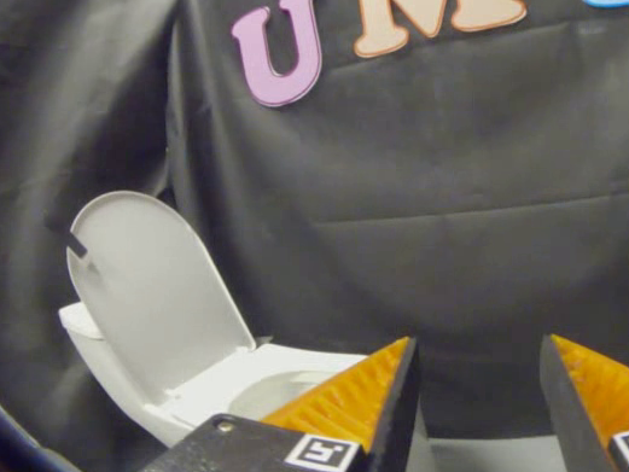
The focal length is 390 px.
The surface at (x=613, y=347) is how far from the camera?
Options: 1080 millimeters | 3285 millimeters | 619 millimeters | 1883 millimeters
619 millimeters

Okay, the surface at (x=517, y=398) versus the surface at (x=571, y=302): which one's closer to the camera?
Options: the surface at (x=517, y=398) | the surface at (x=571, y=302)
the surface at (x=571, y=302)

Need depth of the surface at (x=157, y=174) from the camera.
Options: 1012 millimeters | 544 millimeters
1012 millimeters

